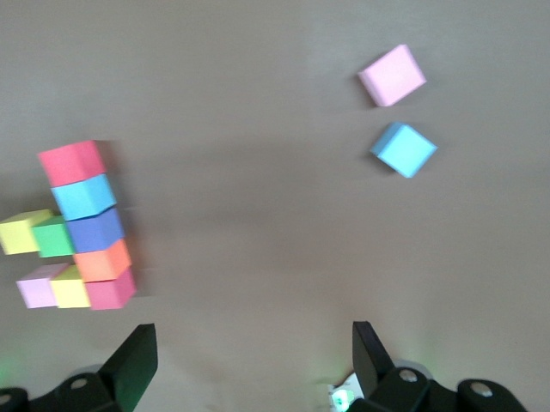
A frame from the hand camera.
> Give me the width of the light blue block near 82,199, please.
In reality, the light blue block near 82,199 is 5.9 cm wide.
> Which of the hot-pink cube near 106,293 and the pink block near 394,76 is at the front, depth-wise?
Of the hot-pink cube near 106,293 and the pink block near 394,76, the lower depth value goes to the pink block.
